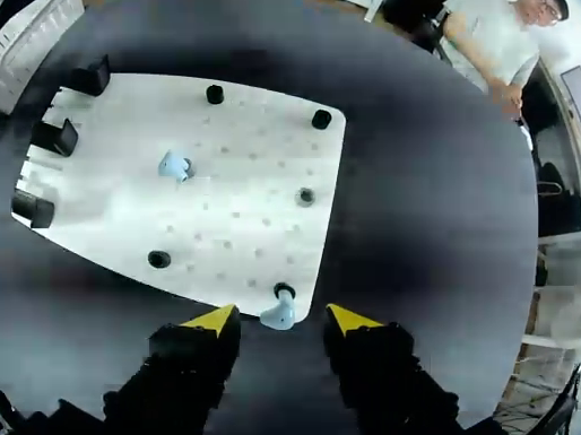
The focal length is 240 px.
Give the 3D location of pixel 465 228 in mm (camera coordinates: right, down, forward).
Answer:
(170, 10, 188)

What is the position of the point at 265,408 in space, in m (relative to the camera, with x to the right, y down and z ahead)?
(-0.019, 0.143, 0.136)

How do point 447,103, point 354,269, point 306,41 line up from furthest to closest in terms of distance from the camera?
1. point 447,103
2. point 306,41
3. point 354,269

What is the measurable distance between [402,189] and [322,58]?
14.2cm

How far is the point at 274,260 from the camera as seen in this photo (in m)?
0.149

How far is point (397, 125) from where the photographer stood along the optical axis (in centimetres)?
18.9

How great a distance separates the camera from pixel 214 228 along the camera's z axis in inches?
5.74

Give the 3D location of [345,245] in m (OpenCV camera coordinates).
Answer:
(0.038, 0.020, 0.164)

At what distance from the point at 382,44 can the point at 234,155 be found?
223 mm

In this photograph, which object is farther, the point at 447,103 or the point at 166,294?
the point at 447,103

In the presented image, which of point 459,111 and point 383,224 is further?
point 459,111

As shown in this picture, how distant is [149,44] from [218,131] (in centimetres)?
15.2

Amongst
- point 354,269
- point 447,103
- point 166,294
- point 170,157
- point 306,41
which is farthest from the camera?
point 447,103

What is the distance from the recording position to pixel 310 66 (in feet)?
0.605

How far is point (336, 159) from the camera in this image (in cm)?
16.7

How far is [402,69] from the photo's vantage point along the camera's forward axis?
8.14 inches

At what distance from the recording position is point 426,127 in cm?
19.7

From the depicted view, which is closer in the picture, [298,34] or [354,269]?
[354,269]

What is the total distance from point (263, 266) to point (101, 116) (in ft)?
0.605

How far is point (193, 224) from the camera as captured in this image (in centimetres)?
14.4

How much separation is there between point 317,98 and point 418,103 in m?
0.114

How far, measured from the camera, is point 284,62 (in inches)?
7.12

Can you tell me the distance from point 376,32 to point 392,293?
0.291 meters
